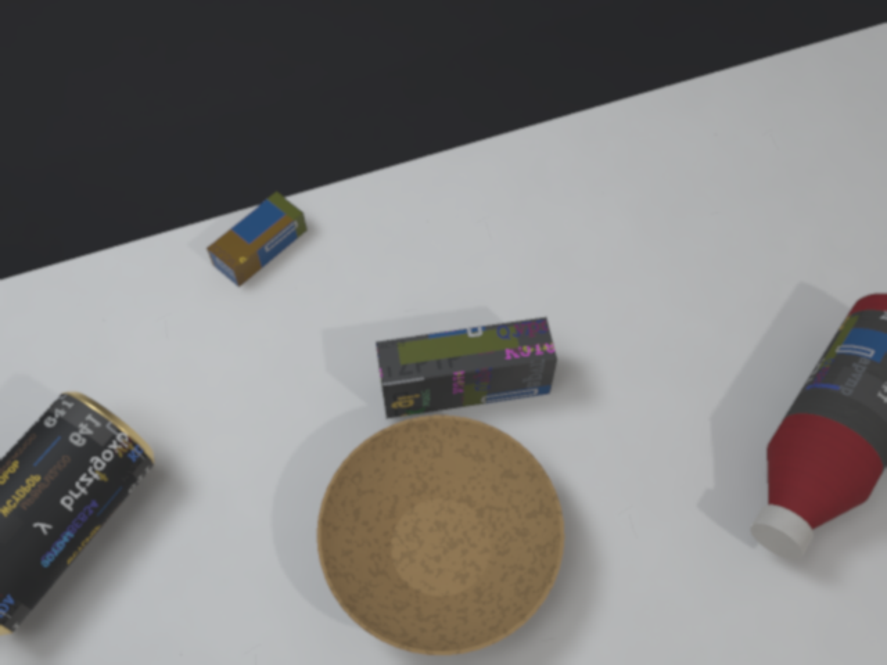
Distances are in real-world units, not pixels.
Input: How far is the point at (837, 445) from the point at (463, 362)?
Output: Approximately 21.0 cm.
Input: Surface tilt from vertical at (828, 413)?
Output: Approximately 65 degrees.
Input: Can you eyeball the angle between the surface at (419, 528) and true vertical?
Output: Approximately 90 degrees.
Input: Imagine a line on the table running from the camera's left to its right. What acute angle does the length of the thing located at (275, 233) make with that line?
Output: Approximately 48 degrees.
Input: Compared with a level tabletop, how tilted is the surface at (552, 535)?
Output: Approximately 50 degrees.
